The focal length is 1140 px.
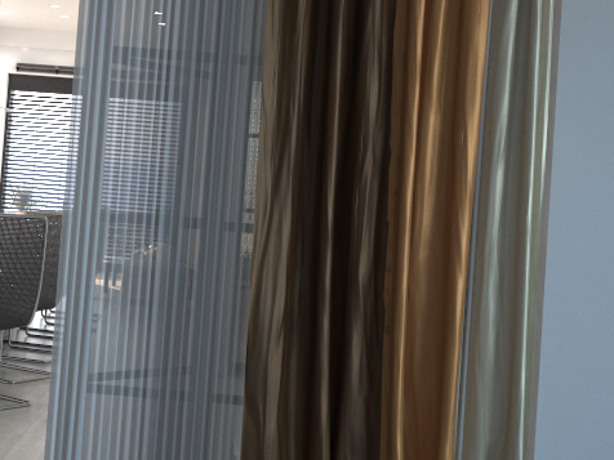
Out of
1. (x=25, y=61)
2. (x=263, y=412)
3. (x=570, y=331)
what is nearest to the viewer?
(x=263, y=412)

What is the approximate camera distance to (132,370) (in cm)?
321

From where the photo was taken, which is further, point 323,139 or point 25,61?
point 25,61

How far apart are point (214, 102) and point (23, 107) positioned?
532 inches

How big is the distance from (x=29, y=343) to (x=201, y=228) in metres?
5.36

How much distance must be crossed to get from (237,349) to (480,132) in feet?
3.00

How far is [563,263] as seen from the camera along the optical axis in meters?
3.35

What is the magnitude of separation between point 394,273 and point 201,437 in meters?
0.70

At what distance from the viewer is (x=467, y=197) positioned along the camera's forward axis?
10.4 ft

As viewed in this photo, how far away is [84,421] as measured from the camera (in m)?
3.23

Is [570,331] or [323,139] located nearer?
[323,139]

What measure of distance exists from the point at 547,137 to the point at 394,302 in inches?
27.4

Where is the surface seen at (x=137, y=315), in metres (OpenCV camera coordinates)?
(-0.48, 0.24, 3.21)

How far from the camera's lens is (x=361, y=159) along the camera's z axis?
3176 millimetres

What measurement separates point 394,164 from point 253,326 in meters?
0.60

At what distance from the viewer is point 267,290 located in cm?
308

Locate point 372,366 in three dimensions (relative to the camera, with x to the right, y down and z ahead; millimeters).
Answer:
(175, 373, 3210)

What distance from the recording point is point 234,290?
3.23 metres

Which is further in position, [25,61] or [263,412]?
[25,61]

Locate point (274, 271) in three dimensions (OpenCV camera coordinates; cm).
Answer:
(-9, 11, 309)

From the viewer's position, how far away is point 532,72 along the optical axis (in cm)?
320

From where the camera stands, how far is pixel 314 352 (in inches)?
123

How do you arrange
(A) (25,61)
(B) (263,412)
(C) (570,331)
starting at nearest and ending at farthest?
(B) (263,412) → (C) (570,331) → (A) (25,61)
